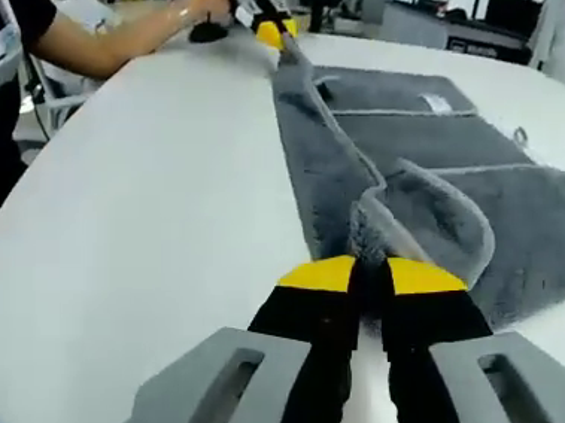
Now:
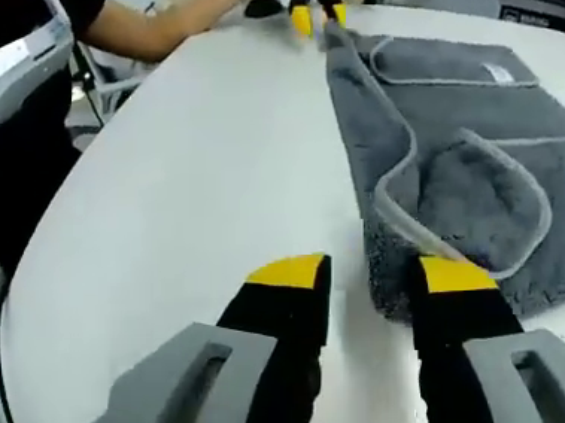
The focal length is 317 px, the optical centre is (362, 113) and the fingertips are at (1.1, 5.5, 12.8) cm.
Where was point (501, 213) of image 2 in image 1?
[445, 239]
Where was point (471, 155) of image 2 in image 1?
[411, 184]
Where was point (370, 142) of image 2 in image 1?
[319, 168]
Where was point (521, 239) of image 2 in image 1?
[466, 263]
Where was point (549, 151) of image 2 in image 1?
[488, 178]
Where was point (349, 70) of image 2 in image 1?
[299, 96]
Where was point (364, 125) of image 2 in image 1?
[312, 151]
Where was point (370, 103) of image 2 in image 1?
[320, 129]
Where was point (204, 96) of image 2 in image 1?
[148, 117]
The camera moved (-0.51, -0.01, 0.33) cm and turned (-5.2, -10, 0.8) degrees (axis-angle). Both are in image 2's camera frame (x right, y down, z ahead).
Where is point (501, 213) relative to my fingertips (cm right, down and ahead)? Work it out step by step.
Same point in image 1: (445, 239)
Lens distortion: too large to triangulate
Depth by eye ~ 18.8 cm
Right of the camera ~ 9.2 cm
Down from the camera ~ 6.6 cm
From the fingertips = (right, down, depth) - fingertips = (9.2, 6.6, 18.8) - (1.1, 5.5, 12.8) = (8.1, 1.1, 6.0) cm
Would closing now pinch that exact spot? no
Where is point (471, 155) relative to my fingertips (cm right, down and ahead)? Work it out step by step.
Same point in image 1: (411, 184)
Lens distortion: small
Without the rotation = (411, 184) rotated by (5.2, 10, -0.8) degrees = (469, 156)
Parallax in x = 469 - 471 = -2 px, too small to triangulate
Depth by eye ~ 23.2 cm
Right of the camera ~ 8.4 cm
Down from the camera ~ 3.2 cm
From the fingertips = (right, down, depth) - fingertips = (8.4, 3.2, 23.2) - (1.1, 5.5, 12.8) = (7.3, -2.3, 10.4) cm
Would closing now pinch that exact spot? no
